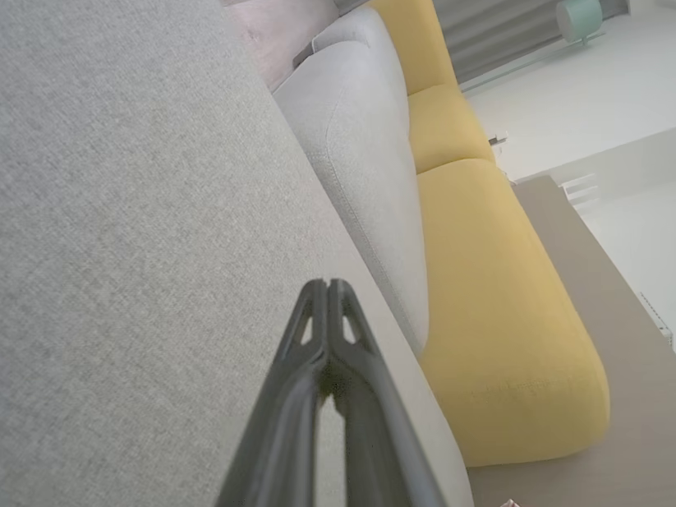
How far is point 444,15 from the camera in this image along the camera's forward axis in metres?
3.319

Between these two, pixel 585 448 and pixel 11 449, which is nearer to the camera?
pixel 11 449

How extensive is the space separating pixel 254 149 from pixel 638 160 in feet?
7.138

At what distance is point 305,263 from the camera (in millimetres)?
316

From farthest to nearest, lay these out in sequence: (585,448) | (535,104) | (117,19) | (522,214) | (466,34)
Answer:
(466,34)
(535,104)
(522,214)
(585,448)
(117,19)

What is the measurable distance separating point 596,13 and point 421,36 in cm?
128.5

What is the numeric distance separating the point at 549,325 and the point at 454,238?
1.458ft

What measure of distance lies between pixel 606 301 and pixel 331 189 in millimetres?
1055

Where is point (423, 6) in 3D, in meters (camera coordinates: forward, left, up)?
(2.553, -0.543, 1.577)

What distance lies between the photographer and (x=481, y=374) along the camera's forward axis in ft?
2.835

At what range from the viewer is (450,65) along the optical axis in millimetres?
2733

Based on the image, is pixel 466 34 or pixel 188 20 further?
pixel 466 34

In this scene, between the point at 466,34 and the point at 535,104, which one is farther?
the point at 466,34

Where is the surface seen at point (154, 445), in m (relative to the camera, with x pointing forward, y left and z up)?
(0.155, 0.073, -0.077)

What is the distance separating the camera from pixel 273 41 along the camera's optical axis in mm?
1595

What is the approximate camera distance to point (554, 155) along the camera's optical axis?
6.587ft

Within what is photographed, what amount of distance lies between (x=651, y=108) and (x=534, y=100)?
76.3cm

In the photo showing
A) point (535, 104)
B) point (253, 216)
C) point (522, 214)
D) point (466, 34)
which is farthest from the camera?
point (466, 34)

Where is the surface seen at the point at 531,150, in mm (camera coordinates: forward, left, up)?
(2143, -1020, 544)

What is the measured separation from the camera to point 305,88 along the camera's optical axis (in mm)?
932

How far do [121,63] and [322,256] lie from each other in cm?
20.8

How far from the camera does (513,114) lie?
8.459 ft

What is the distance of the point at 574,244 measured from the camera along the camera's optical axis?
1.508 meters
